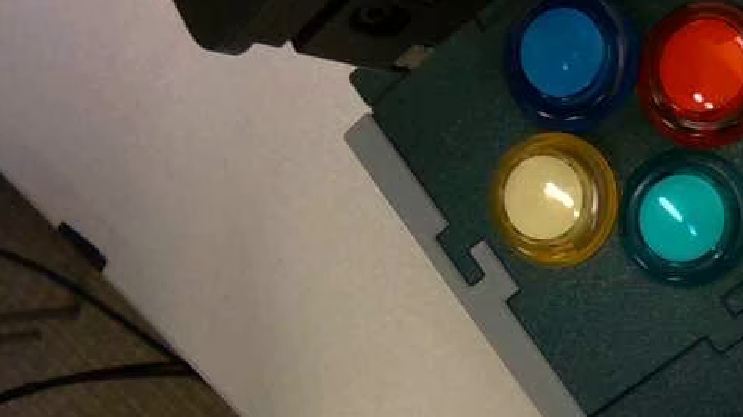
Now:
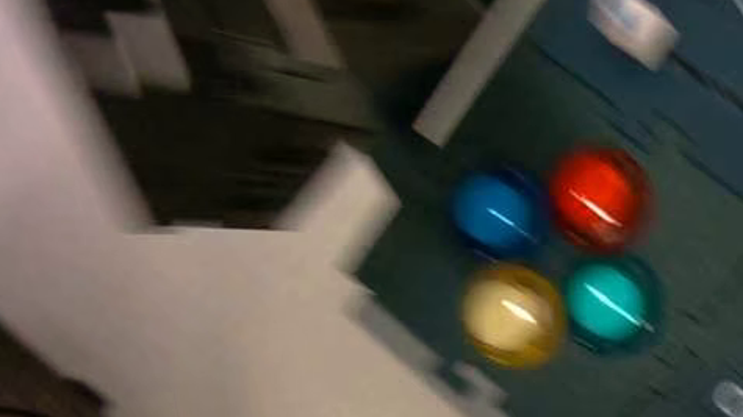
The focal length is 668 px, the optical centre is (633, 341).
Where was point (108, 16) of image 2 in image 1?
out of view
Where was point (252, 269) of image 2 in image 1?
[288, 120]
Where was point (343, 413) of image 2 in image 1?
[390, 309]
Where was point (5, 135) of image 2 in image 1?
out of view
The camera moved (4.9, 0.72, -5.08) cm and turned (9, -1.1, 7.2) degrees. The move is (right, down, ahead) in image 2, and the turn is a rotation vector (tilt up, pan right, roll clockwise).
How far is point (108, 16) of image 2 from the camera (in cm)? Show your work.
Match in image 1: out of view, so can't triangulate
Estimated depth ≈ 11.4 cm
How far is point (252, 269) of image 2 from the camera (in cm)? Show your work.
Match in image 1: (288, 120)
Lens distortion: small
Corrected for the turn = (288, 120) rotated by (-9, 1.1, -7.2) degrees = (298, 274)
Parallax in x = 298 - 252 = 46 px
Pixels from centre = 298 - 633 = -335 px
Depth = (focal length * move right - pixels from centre * move ahead) / parallax = (668 * 4.9 - (-335) * (-5.08)) / 46 = (3273.2 - 1701.8) / 46 = 1571.4 / 46 = 34.2 cm
